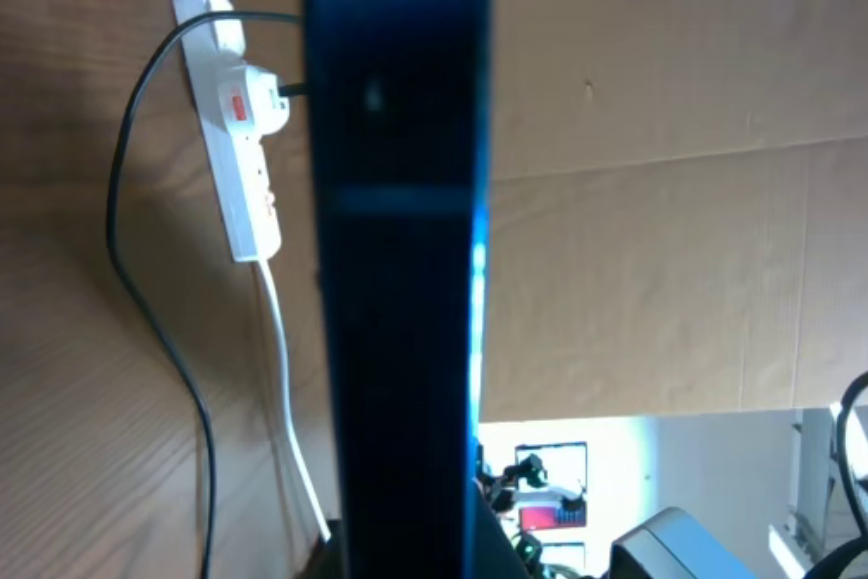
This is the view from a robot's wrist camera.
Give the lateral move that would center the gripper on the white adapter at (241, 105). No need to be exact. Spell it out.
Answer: left one hundred forty millimetres
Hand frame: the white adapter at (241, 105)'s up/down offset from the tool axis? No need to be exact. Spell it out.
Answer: up twenty-six millimetres
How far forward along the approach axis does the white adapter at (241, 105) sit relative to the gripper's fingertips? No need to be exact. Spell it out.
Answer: three hundred seventy-two millimetres
